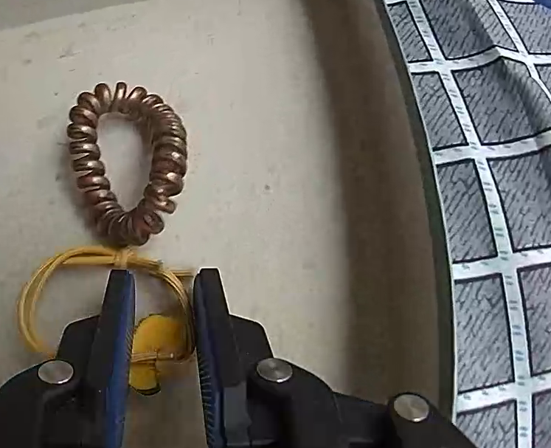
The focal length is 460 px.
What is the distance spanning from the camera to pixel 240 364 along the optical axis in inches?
3.24

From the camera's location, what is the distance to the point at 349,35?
0.16m

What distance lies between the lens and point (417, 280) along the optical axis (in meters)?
0.11

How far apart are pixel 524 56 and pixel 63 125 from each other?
19.0cm

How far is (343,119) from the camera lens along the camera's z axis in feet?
0.50

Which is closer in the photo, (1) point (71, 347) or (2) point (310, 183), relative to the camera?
(1) point (71, 347)

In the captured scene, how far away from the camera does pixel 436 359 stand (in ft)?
0.32

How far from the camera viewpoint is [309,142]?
0.495ft

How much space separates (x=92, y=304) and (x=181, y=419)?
0.150ft

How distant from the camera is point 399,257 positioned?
0.408 feet

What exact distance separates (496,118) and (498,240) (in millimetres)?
47

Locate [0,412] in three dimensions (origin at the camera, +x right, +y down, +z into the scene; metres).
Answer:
(-0.041, 0.032, 0.058)

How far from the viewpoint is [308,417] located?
2.76 inches

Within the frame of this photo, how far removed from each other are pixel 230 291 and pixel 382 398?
0.06 m

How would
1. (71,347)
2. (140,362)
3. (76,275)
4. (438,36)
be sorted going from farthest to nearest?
(438,36) > (76,275) > (140,362) > (71,347)

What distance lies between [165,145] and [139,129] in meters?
0.03

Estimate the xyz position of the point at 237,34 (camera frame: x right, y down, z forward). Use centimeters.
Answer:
(-1.3, -7.6, 17.2)

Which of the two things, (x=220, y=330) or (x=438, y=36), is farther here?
(x=438, y=36)

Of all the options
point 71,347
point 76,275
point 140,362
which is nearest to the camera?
point 71,347

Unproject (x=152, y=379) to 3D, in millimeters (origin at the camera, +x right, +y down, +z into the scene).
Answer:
(-32, 44, 118)

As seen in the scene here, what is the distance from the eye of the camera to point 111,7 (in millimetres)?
184

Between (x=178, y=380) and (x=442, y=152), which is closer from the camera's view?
(x=178, y=380)
